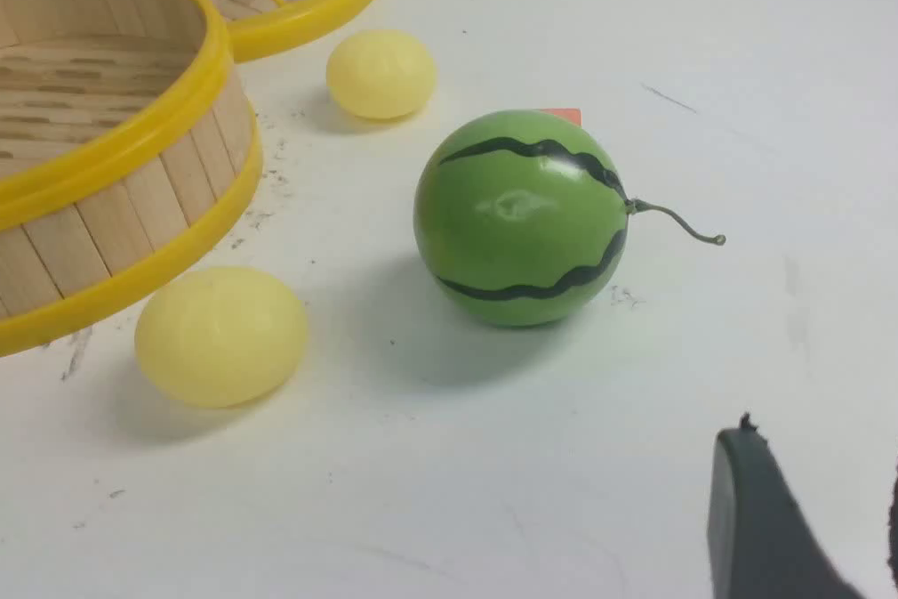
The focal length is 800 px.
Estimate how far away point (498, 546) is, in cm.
23.5
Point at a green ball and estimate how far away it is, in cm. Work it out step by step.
Pixel: (523, 217)
Edges: (509, 110), (595, 294)
Size in pixels = sqrt((595 - 509)**2 + (294 - 110)**2) = 203 px
Physical size ~ 6.8 cm
Depth = focal length * physical size / size in pixels = 800 * 6.8 / 203 = 26.8 cm
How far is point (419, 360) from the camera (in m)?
0.291
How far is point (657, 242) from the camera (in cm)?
33.4
